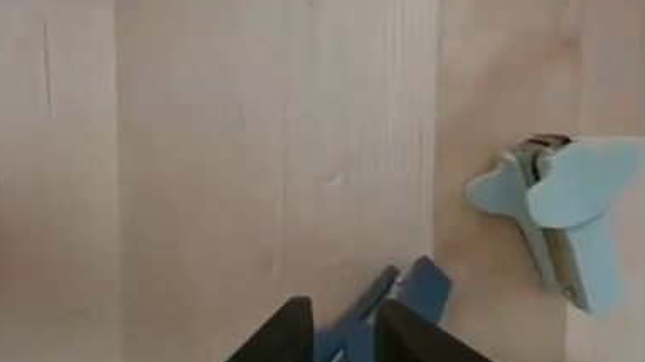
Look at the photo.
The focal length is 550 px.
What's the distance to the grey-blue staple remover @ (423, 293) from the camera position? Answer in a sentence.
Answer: It's about 16.4 centimeters away.
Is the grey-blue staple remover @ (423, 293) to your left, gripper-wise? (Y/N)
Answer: N
